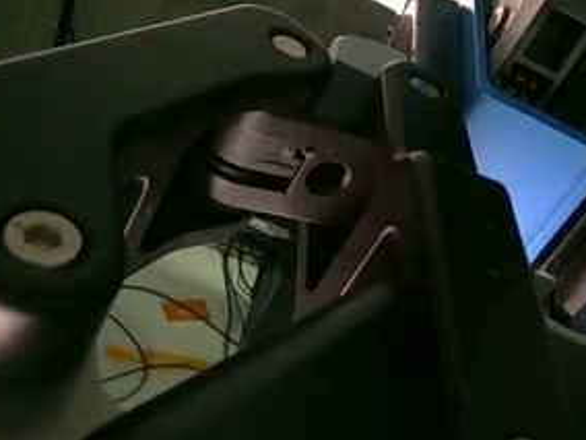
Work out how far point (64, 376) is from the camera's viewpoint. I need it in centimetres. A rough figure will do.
Point (64, 376) sits about 8 centimetres away.
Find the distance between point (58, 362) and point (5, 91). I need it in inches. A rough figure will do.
Roughly 1 inch.
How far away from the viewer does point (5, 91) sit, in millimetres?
It's about 86 millimetres away.
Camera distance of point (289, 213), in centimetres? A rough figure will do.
Looks like 12 centimetres.
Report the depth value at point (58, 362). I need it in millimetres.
Looks like 75 millimetres.
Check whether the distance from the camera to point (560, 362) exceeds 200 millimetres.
no
